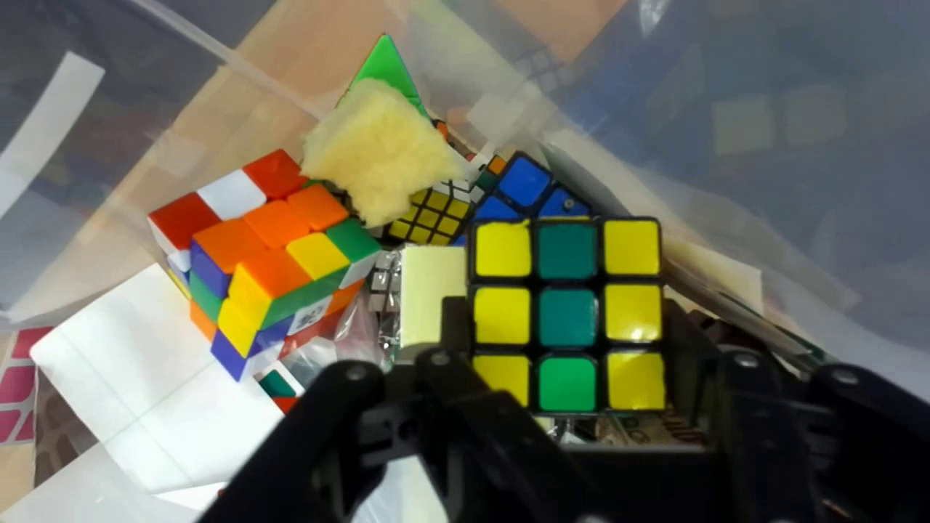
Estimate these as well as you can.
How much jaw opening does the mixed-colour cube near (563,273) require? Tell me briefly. My estimate is 0.053 meters.
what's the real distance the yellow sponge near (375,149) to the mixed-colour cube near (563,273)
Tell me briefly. That's roughly 0.081 meters.
